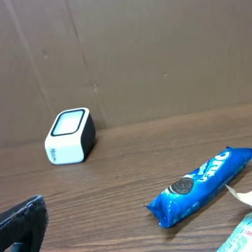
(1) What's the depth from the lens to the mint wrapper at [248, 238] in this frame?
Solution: ~23.0 cm
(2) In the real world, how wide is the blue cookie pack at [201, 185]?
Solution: ~4.8 cm
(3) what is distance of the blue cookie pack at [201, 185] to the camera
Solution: ~31.9 cm
